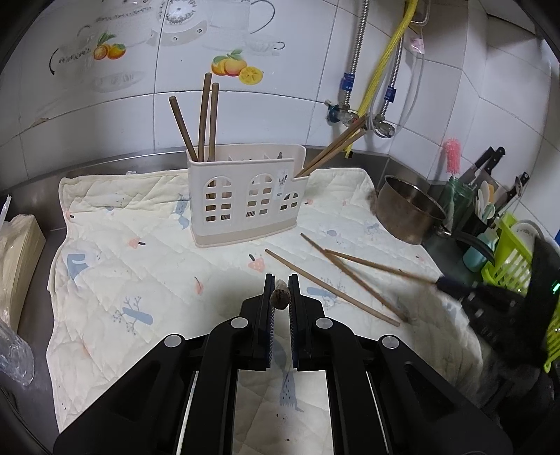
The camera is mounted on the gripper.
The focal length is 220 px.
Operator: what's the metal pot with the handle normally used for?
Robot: It's normally used for cooking or heating food and liquids on a stove.
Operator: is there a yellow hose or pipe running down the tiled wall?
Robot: Yes, there is.
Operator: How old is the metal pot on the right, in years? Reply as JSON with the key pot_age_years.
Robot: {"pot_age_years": "can't tell from the photo"}
Operator: How far away from the viewer does the cream utensil holder at (x=245, y=200) sit? (in cm)
Robot: 30.7 cm
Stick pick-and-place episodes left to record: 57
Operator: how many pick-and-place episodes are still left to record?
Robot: There are 57 episodes left to record.
